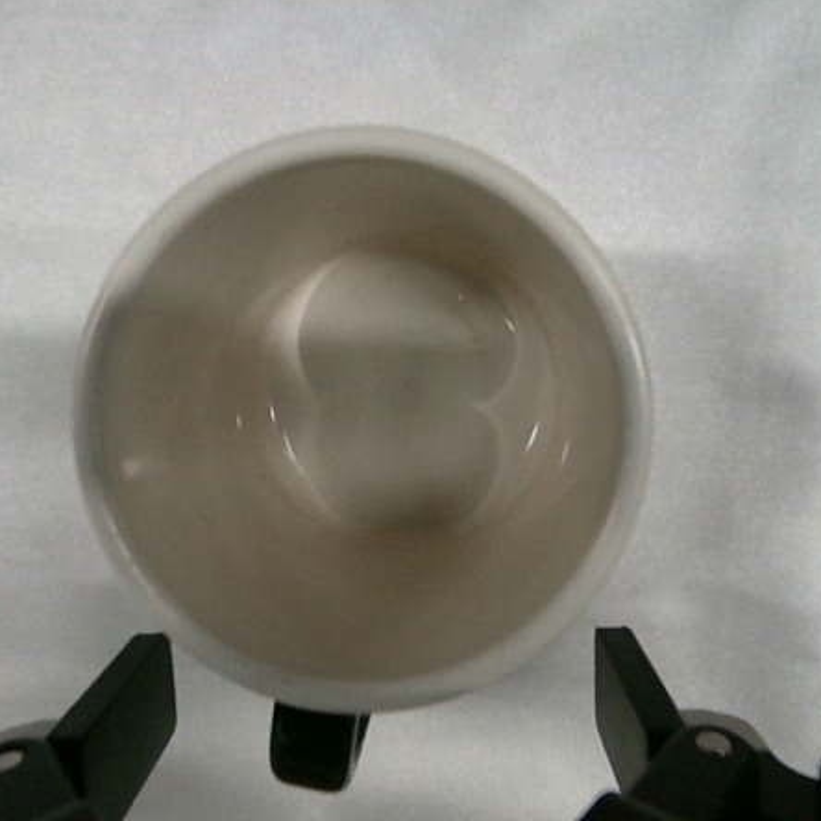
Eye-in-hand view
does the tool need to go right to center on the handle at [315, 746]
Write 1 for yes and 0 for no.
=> 0
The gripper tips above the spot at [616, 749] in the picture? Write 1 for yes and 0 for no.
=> 1
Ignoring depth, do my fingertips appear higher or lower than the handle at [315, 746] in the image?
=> higher
